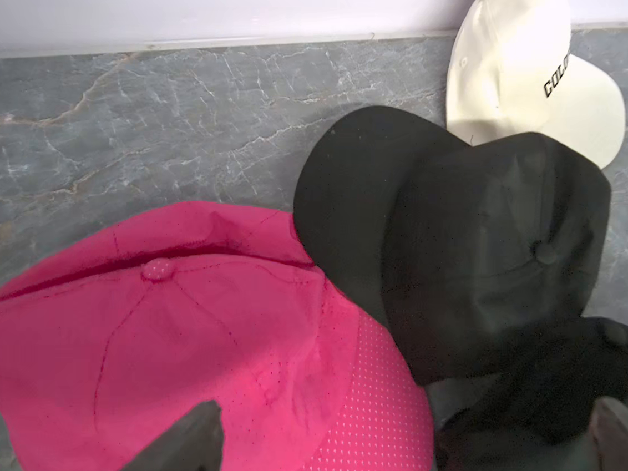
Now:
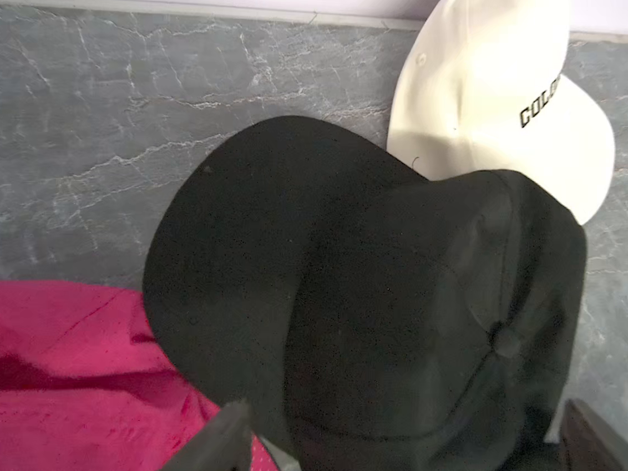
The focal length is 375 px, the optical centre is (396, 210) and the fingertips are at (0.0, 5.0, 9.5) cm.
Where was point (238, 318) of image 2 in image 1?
[353, 226]
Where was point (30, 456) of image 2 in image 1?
[253, 285]
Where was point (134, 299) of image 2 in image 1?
[287, 217]
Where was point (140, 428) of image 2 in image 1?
[307, 281]
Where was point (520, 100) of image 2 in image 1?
[541, 75]
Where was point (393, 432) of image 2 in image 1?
[456, 274]
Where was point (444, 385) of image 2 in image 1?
[494, 253]
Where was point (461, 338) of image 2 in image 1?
[508, 231]
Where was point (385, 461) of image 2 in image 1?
[450, 299]
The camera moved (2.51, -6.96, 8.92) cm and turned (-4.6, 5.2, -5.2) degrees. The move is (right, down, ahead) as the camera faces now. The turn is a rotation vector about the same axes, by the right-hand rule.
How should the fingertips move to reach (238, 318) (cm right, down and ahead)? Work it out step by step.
Same point in image 1: (353, 226)
Lens distortion: small
With the camera's turn undone = (353, 226) rotated by (4.6, -5.2, 5.2) degrees = (318, 190)
Shift in y = 190 - 318 = -128 px
Pixels from centre = 190 - 210 = -20 px
Depth = (focal length × move down - pixels from centre × move ahead) / shift = (375 × (-6.96) - (-20) × 8.92) / (-128) = (-2610 - (-178.4)) / (-128) = -2431.6 / (-128) = 19.0 cm
Right of the camera ≈ -8.0 cm
Down from the camera ≈ 5.1 cm
From the fingertips = (right, down, depth) - fingertips = (-8.0, 5.1, 19.0) - (0.0, 5.0, 9.5) = (-8.0, 0.1, 9.5) cm
Between the fingers? no
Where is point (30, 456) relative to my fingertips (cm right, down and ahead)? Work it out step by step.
Same point in image 1: (253, 285)
Lens distortion: small
With the camera's turn undone = (253, 285) rotated by (4.6, -5.2, 5.2) degrees = (209, 241)
Shift in y = 241 - 456 = -215 px
Pixels from centre = 241 - 210 = 31 px
Depth = (focal length × move down - pixels from centre × move ahead) / shift = (375 × (-6.96) - 31 × 8.92) / (-215) = (-2610 - 276.52) / (-215) = -2886.52 / (-215) = 13.4 cm
Right of the camera ≈ -13.2 cm
Down from the camera ≈ 8.3 cm
From the fingertips = (right, down, depth) - fingertips = (-13.2, 8.3, 13.4) - (0.0, 5.0, 9.5) = (-13.2, 3.3, 3.9) cm
Between the fingers? no
